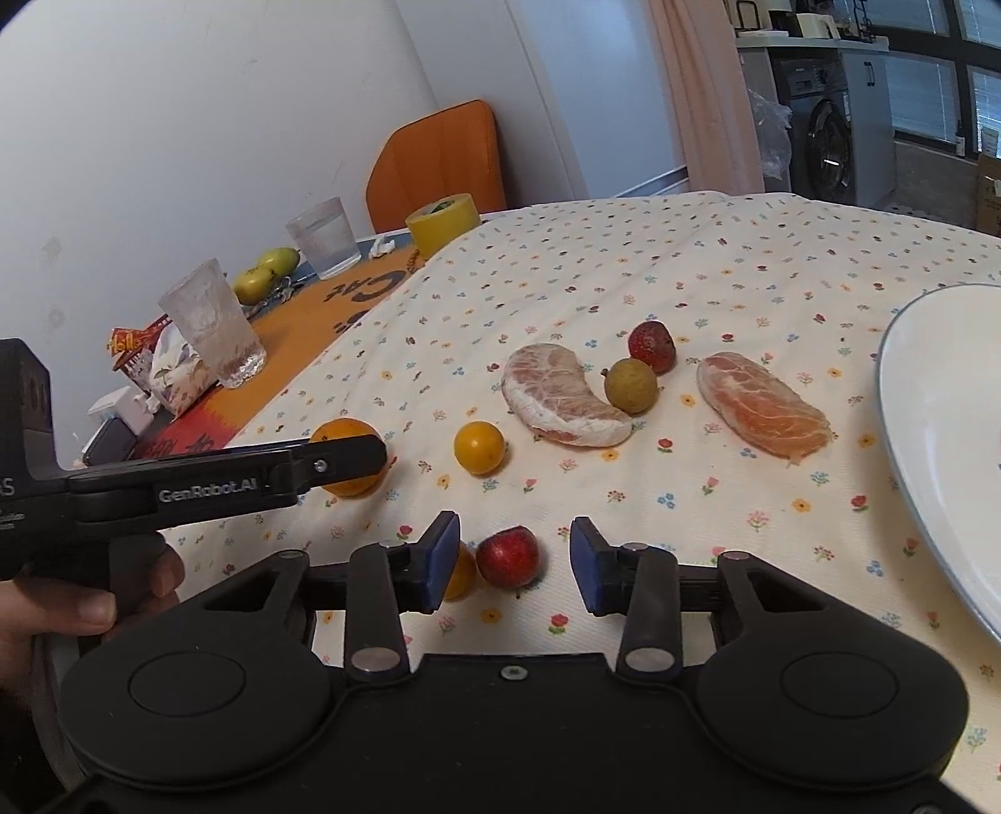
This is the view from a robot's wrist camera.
Question: Edge to edge, how wide is the green fruit at pixel (630, 382)?
Answer: I'd estimate 26 mm.

Question: How far off is the green fruit at pixel (630, 382) from whoever took this picture?
Answer: Looks like 206 mm.

Question: Depth to the red fruit at pixel (651, 343), please.
Answer: Estimated at 225 mm.

